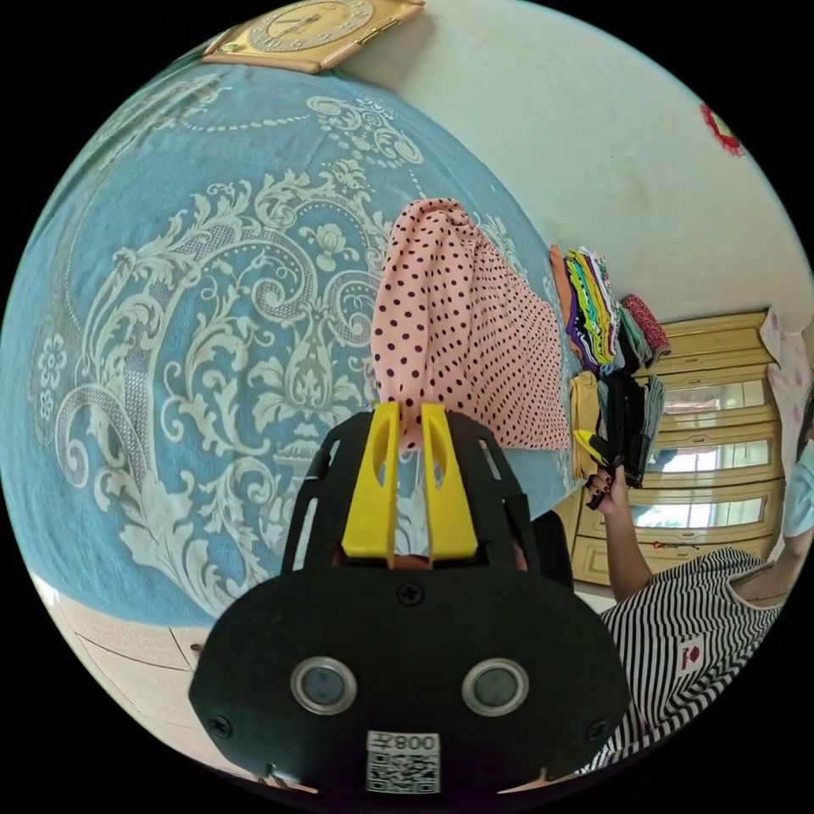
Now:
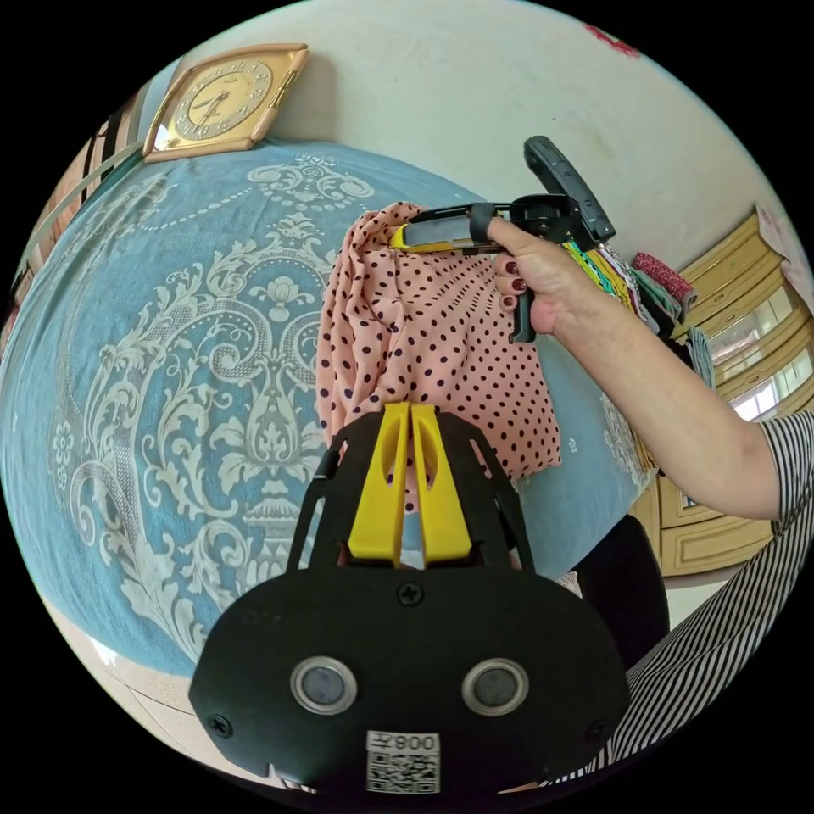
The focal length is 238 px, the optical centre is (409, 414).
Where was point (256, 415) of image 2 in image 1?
[296, 359]
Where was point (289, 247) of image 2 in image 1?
[341, 194]
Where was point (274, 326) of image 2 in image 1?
[320, 273]
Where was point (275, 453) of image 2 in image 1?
[311, 398]
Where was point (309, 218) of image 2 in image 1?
[362, 169]
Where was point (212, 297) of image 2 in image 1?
[259, 224]
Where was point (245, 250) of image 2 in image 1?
[298, 183]
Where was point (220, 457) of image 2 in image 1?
[257, 395]
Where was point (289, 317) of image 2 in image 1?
[335, 269]
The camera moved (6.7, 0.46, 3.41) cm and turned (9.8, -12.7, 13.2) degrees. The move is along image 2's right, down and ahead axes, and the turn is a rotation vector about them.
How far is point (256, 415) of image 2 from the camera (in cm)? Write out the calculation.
Same point in image 1: (296, 359)
Lens distortion: too large to triangulate
Depth by eye ≈ 16.7 cm
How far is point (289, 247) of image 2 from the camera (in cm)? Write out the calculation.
Same point in image 1: (341, 194)
Lens distortion: too large to triangulate
Depth by eye ≈ 23.5 cm
